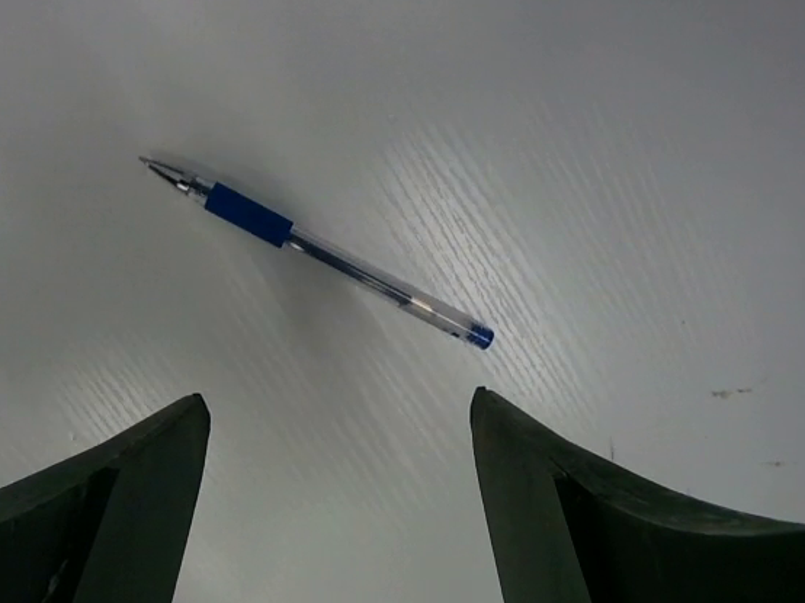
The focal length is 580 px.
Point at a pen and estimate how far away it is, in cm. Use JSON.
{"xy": [263, 223], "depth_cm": 19.5}
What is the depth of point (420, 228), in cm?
20.7
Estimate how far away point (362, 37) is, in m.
0.190
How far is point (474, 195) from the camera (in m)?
0.206
